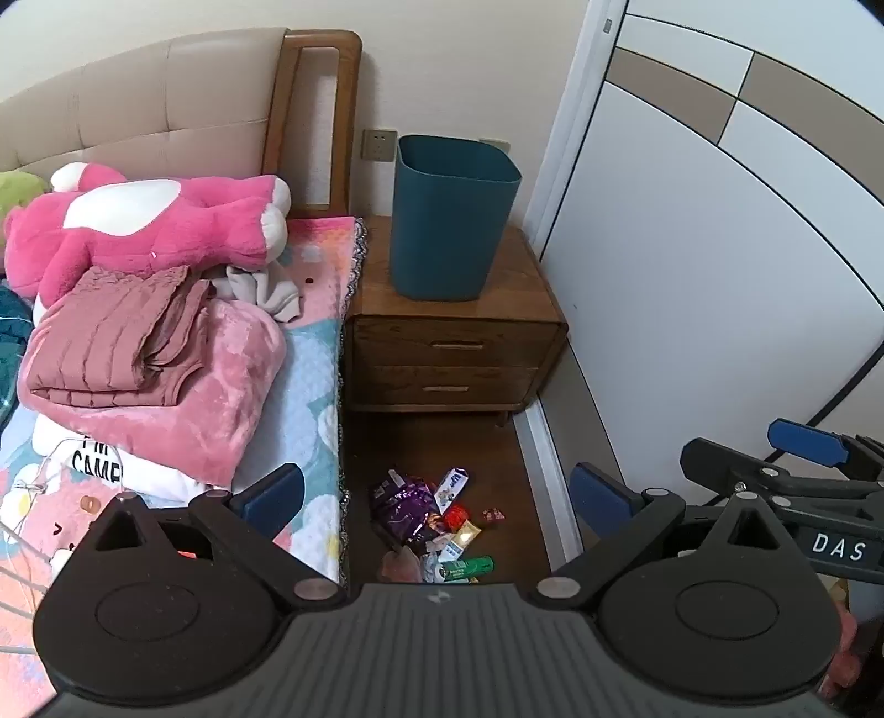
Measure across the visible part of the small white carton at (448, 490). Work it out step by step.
Real size ≈ 11.4 cm
Edges: (438, 506), (463, 468)
Size in pixels = √((463 − 438)² + (506 − 468)²) = 45 px
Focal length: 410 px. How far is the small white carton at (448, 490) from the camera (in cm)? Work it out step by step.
Distance = focal length × real size / size in pixels = 410 × 11.4 / 45 = 103.9 cm
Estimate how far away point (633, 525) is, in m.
0.076
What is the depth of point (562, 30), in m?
0.692
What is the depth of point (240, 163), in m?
0.733
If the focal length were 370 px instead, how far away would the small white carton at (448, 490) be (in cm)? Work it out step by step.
Distance = focal length × real size / size in pixels = 370 × 11.4 / 45 = 93.7 cm
